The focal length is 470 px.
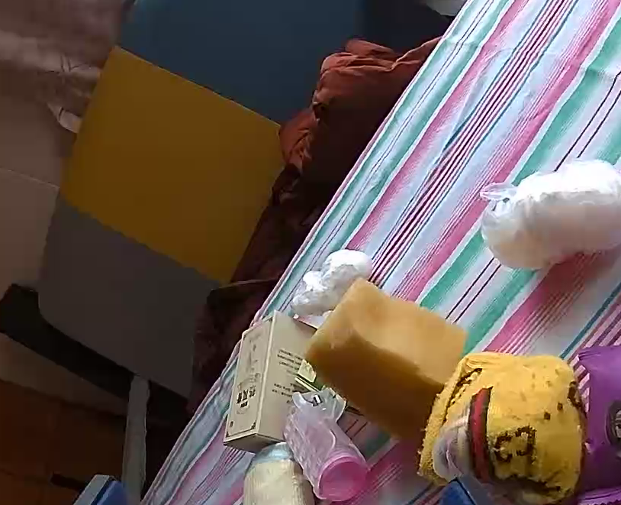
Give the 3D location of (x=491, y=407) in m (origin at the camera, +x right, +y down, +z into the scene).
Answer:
(0.068, 0.054, 0.157)

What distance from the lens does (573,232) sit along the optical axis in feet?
0.597

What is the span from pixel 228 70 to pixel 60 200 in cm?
51.4

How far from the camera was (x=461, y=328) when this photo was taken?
0.248 meters

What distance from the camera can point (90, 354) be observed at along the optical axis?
124.8cm

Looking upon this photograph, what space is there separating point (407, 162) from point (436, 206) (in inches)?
2.67

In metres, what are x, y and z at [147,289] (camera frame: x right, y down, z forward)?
(-0.387, 0.081, 1.068)

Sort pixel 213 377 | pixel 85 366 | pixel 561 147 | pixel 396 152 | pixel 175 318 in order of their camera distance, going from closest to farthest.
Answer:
pixel 561 147 < pixel 396 152 < pixel 213 377 < pixel 175 318 < pixel 85 366

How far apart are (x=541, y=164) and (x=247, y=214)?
790 mm

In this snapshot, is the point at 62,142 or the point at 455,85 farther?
the point at 62,142

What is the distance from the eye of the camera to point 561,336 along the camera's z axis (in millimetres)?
189

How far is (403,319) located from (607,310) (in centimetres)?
10.0

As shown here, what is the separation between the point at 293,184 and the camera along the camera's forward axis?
2.573ft

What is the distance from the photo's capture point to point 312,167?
1.993 feet

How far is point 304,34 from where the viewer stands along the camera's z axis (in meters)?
0.843

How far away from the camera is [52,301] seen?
3.650ft

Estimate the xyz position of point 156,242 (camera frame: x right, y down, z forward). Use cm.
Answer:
(-34.5, -3.0, 101.8)

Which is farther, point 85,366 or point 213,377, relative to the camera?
point 85,366

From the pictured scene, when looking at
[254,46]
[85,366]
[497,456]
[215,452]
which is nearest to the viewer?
[497,456]

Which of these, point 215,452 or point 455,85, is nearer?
point 455,85

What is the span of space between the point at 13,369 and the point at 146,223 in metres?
0.963

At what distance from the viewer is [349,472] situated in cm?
24.5

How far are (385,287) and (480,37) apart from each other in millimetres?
225
